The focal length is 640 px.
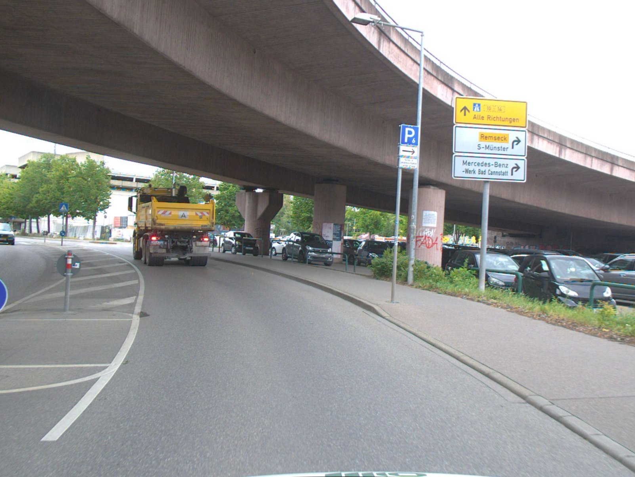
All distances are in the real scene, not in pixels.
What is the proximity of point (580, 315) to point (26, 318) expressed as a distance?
31.1 feet

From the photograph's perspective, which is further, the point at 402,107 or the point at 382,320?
the point at 402,107

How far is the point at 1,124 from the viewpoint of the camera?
3202cm

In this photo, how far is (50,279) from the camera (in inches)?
755

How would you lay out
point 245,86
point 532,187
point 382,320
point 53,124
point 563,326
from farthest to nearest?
1. point 532,187
2. point 53,124
3. point 245,86
4. point 382,320
5. point 563,326

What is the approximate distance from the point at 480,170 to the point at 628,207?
36487 mm

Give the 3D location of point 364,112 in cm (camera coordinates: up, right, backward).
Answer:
(553, 216, -2946)

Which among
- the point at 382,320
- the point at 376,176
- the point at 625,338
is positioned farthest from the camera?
the point at 376,176

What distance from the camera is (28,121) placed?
31.5 metres

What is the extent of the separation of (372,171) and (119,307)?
2354cm

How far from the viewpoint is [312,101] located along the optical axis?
26.0 m

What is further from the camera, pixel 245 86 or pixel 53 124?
pixel 53 124

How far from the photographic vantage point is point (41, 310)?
1212 cm

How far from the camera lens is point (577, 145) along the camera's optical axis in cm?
3670

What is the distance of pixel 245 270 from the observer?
82.9 ft

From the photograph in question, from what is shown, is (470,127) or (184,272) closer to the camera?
(470,127)

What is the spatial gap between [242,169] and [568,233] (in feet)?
125

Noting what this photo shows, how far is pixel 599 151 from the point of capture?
126 feet

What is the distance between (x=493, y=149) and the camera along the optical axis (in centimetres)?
1652

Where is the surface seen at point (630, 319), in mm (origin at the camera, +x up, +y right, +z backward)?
(-1302, 5282, -10620)

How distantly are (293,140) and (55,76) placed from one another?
9.97m

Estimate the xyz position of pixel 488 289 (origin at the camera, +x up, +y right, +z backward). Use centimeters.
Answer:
(-120, 422, -1566)

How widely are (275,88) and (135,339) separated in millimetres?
15971
